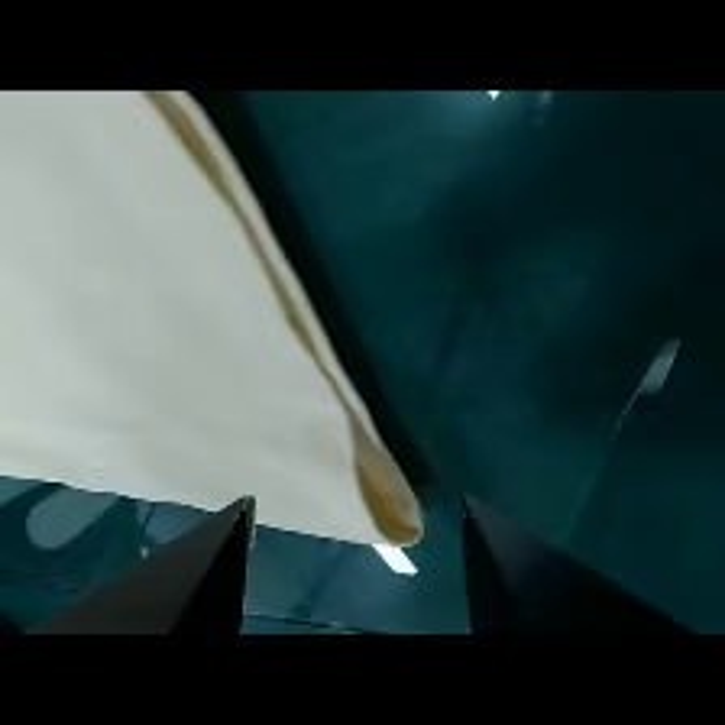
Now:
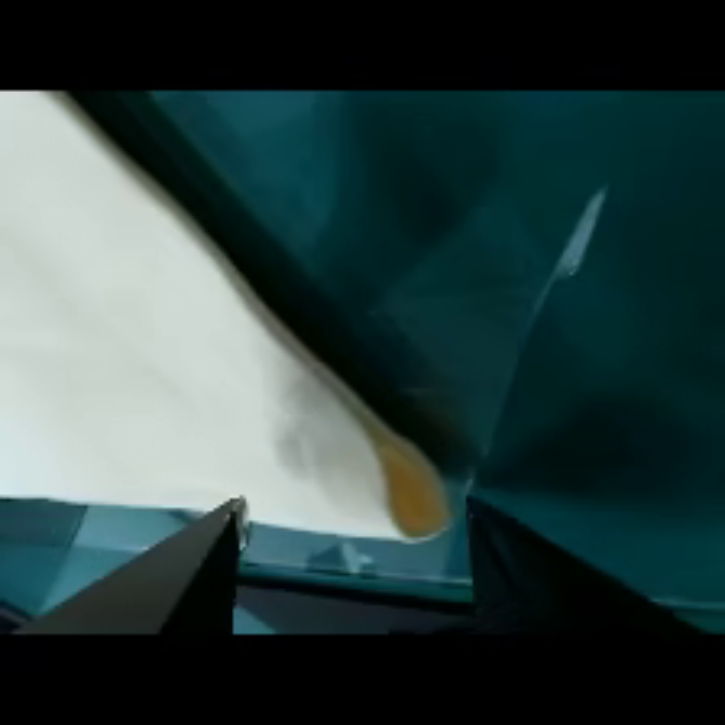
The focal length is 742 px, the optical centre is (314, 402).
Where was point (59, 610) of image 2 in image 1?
on the gripper
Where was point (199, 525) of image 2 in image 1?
on the gripper
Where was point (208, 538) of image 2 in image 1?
on the gripper
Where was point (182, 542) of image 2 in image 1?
on the gripper
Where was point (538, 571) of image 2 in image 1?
on the gripper
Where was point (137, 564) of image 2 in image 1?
on the gripper
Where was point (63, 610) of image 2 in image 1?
on the gripper
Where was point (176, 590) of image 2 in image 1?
on the gripper
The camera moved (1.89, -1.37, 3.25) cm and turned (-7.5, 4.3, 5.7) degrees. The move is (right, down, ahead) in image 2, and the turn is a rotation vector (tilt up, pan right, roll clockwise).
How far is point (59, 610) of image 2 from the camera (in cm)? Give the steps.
In image 1: it moves with the camera, so can't triangulate
Depth ≈ 11.3 cm
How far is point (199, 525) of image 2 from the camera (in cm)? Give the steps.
In image 1: it moves with the camera, so can't triangulate
Depth ≈ 14.9 cm
